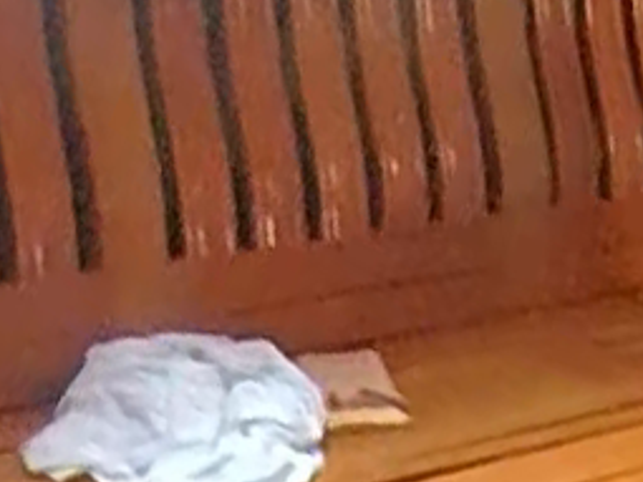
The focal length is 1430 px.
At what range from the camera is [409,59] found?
1.48 m

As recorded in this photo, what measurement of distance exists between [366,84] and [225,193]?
0.607 feet

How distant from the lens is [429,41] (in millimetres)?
1482

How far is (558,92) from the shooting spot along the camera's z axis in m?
1.54

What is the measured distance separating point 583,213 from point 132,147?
0.49 meters

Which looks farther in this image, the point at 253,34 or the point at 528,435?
the point at 253,34

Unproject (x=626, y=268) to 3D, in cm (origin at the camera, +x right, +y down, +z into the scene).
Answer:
(32.1, 2.9, 149.7)

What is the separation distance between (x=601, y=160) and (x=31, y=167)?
0.61m

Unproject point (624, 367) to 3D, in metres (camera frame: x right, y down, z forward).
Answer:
(0.285, 0.119, 1.343)

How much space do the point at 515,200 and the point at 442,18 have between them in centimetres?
21.1

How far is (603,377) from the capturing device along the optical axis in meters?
1.31

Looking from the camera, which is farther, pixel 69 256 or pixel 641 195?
pixel 641 195

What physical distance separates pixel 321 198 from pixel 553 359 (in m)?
0.29

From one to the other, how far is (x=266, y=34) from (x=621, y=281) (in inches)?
17.66

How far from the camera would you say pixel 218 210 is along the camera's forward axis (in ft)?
4.61

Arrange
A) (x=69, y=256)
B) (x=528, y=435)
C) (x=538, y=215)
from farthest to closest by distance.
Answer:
(x=538, y=215) > (x=69, y=256) > (x=528, y=435)

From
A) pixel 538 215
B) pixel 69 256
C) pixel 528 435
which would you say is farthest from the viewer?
pixel 538 215

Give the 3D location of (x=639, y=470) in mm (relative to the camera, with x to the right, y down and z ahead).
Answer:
(252, 182, 1132)

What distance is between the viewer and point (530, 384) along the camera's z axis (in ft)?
4.09

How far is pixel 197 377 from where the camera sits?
1.22 m

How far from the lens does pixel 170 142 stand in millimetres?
1394

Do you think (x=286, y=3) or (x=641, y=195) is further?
(x=641, y=195)

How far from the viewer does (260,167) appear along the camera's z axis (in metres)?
1.43
